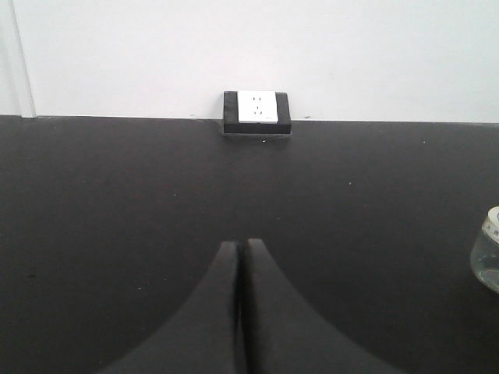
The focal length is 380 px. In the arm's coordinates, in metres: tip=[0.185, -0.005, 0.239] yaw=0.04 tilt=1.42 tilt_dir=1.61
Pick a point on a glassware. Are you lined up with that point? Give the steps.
Glassware: pixel (488, 257)
Going straight down, the gripper lands: below the picture
Gap right in the picture ≈ 0.285 m
Gap up in the picture ≈ 0.229 m
Picture right, in the arm's axes = (cos(yaw), sin(yaw)) = (cos(0.04), sin(0.04)) = (0.999, 0.040)
Picture up, in the arm's axes = (-sin(yaw), cos(yaw)) = (-0.040, 0.999)
Move = gap right · picture right + gap up · picture up = 0.285 · (0.999, 0.040) + 0.229 · (-0.040, 0.999) = (0.276, 0.240) m
New position = tip + move = (0.185, -0.005) + (0.276, 0.240) = (0.461, 0.235) m
Length of the move = √(0.276² + 0.240²) = 0.366 m
Lined up (within 0.02 m)? 0.366 ≥ 0.02, so no
